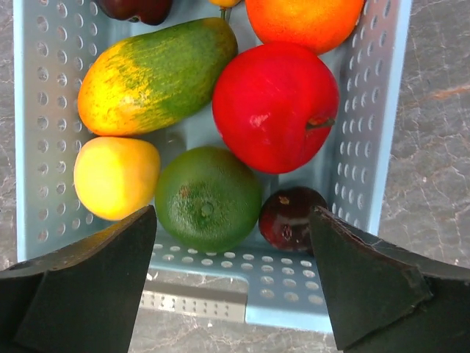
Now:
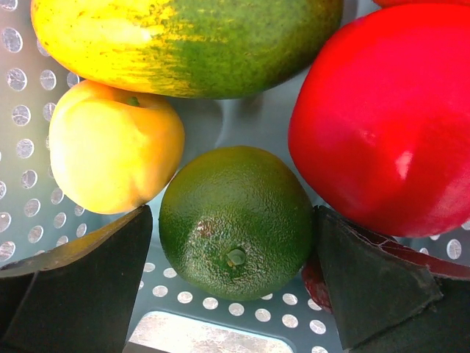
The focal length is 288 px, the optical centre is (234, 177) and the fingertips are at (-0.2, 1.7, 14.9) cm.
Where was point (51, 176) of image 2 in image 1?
[74, 189]
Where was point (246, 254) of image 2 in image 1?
[213, 206]
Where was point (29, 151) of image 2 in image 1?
[62, 169]
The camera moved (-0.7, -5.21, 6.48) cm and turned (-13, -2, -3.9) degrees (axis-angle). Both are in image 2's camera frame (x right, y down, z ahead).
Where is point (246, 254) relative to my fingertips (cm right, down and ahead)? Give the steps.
Same point in image 1: (213, 206)
Lens distortion: small
With the camera's turn undone = (213, 206) rotated by (13, 2, 3.9) degrees = (223, 139)
Disparity in y = 139 - 254 = -115 px
Pixels from centre = 139 - 177 = -38 px
Depth = (focal length * move down - pixels from centre * move ahead) / disparity = (288 * (-5.21) - (-38) * 6.48) / (-115) = (-1500.48 - (-246.24)) / (-115) = -1254.24 / (-115) = 10.9 cm
Right of the camera = (x - centre x) * depth / focal length = (246 - 234) * 10.9 / 288 = 0.5 cm
Down from the camera = (y - centre y) * depth / focal length = (254 - 177) * 10.9 / 288 = 2.9 cm
Offset = (right, down, depth) - fingertips = (0.5, 2.9, 10.9) - (-0.2, 1.7, 14.9) = (0.7, 1.2, -4.0) cm
Would the fingertips close on that exact spot? no
